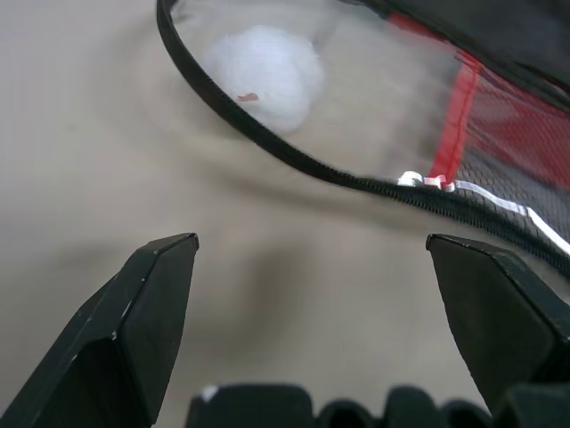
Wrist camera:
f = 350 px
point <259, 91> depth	17cm
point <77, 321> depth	6cm
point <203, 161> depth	15cm
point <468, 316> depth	8cm
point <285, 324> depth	12cm
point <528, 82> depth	22cm
